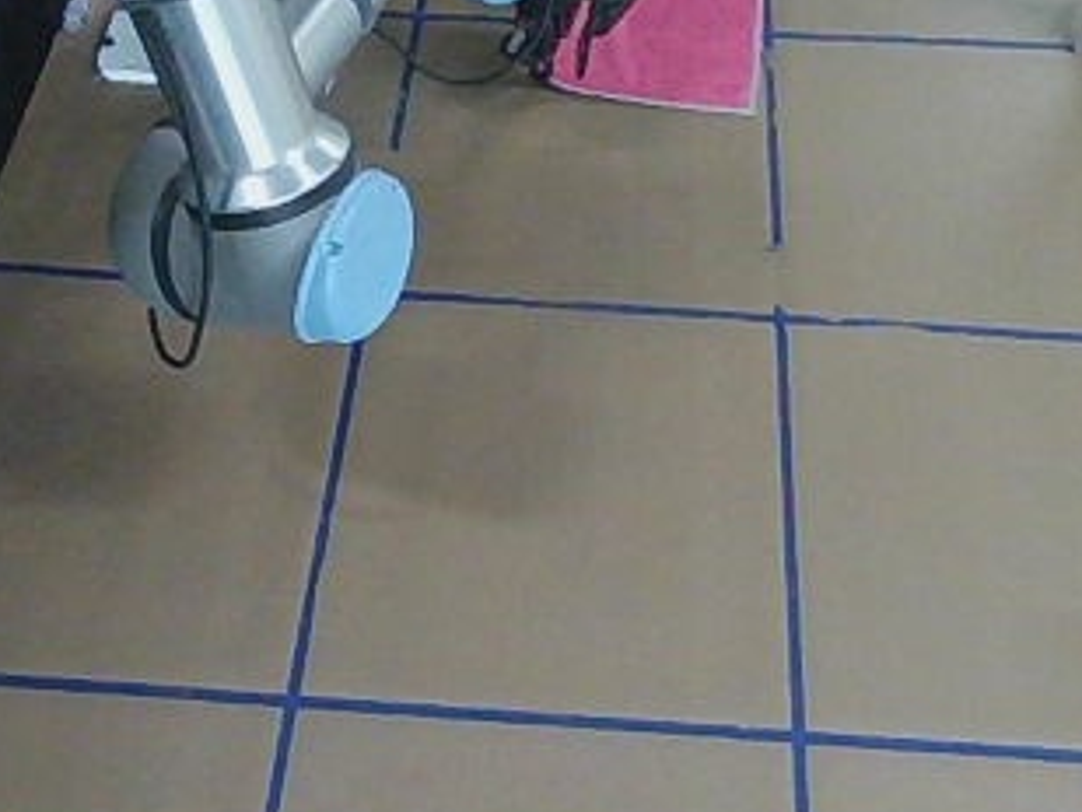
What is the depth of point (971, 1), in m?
1.500
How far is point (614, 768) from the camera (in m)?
0.991
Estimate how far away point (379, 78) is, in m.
1.414
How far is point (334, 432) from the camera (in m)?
1.162
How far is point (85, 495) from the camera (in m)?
1.127
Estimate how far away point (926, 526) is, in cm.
110.9
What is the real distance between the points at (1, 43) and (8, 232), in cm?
36.3
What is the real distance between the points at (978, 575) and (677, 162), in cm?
51.9
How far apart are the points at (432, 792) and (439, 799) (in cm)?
0.7
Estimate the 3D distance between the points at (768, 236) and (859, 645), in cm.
43.3
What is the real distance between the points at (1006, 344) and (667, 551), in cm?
39.7
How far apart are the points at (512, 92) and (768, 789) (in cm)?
77.4
